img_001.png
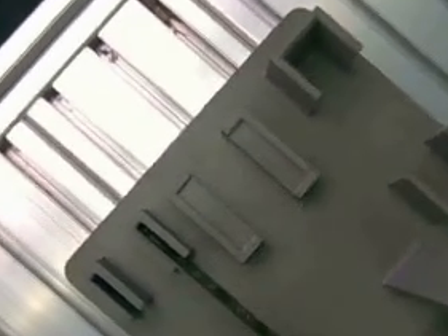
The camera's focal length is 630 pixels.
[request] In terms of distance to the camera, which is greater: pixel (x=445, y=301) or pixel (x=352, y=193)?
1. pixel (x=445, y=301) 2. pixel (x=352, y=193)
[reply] 2
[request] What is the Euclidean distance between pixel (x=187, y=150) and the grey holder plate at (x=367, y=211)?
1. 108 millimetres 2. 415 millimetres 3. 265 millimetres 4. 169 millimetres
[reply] 1
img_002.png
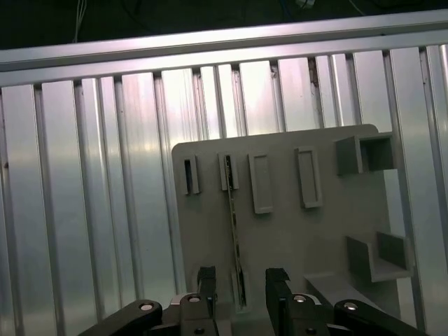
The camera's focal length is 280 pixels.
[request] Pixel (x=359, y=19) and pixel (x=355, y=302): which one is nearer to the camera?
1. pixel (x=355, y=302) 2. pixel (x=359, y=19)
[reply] 1
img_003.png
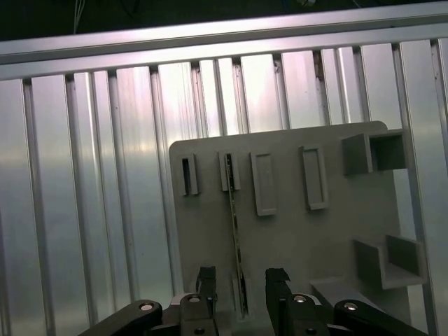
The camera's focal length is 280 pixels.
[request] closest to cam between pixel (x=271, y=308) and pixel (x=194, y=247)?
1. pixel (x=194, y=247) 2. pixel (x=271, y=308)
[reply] 2
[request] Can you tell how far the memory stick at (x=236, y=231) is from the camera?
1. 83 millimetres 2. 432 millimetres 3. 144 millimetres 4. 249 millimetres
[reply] 4
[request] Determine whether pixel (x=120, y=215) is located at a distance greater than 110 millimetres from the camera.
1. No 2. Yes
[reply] 2
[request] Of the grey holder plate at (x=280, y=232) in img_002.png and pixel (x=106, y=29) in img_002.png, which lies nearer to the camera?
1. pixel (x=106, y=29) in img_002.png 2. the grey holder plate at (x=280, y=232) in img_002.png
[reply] 2
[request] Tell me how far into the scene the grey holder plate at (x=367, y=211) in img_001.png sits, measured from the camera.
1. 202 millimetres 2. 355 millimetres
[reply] 2
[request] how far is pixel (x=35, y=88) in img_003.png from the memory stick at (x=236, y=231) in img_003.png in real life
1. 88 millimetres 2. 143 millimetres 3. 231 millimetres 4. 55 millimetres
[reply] 3
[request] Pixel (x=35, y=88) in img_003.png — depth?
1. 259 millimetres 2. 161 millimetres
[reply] 1
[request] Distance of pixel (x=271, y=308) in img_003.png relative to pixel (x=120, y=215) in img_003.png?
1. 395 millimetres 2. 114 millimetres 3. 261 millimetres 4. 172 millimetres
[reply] 4
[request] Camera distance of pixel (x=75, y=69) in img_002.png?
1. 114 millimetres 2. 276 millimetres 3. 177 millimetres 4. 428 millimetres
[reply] 2
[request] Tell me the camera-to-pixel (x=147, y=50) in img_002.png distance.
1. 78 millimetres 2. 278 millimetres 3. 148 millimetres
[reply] 2
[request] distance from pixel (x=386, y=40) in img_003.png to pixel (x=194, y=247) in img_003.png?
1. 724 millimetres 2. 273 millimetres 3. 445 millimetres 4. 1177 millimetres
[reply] 2
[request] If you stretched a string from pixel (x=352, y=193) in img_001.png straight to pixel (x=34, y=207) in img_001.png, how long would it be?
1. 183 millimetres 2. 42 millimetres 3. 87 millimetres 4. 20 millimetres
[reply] 1
